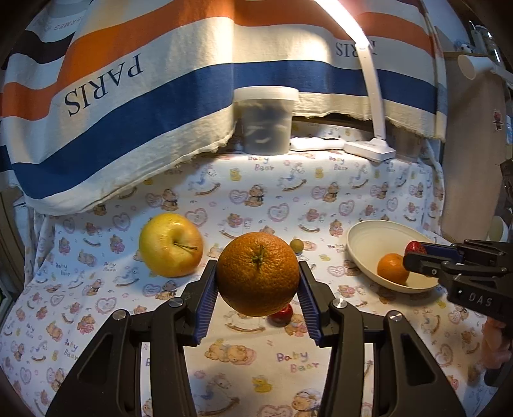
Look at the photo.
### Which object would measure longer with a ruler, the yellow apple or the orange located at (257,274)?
the yellow apple

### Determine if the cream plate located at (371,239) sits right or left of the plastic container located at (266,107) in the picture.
right

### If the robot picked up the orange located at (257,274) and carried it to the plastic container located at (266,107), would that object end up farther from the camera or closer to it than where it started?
farther

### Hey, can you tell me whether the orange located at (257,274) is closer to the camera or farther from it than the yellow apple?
closer

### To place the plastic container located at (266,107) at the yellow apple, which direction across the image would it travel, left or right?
left

